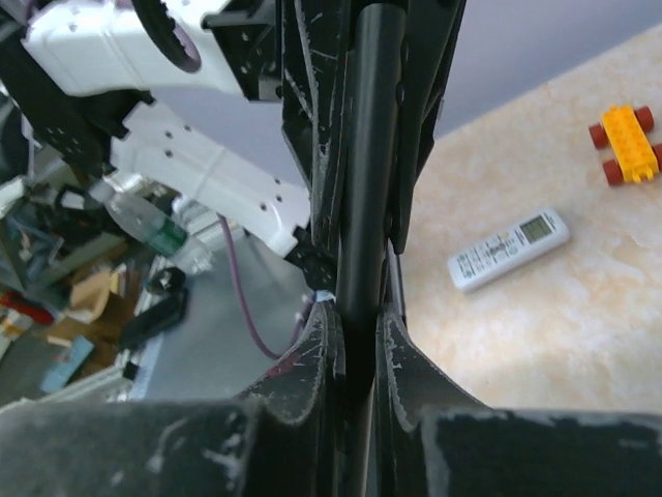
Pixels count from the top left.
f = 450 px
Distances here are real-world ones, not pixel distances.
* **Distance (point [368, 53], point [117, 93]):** 37.3 cm
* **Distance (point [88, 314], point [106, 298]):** 11.8 cm
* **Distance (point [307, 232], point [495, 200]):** 24.4 cm
